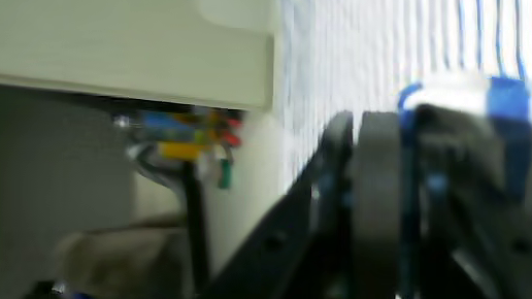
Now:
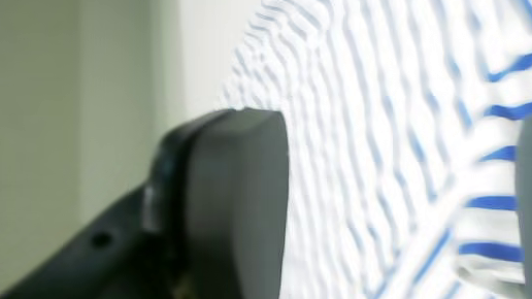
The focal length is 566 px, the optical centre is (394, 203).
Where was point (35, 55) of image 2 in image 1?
out of view
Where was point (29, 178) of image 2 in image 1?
out of view
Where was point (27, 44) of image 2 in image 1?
out of view
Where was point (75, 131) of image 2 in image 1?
out of view
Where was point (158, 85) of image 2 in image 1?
out of view
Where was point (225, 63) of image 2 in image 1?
out of view
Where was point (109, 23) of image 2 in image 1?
out of view
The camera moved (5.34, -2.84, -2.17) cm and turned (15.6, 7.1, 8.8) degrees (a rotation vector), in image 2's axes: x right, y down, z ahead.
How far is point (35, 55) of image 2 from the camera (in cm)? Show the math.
In image 1: out of view, so can't triangulate
Depth by eye ~ 78.7 cm
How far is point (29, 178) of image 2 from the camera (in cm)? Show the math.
In image 1: out of view, so can't triangulate
Depth by eye ~ 73.3 cm
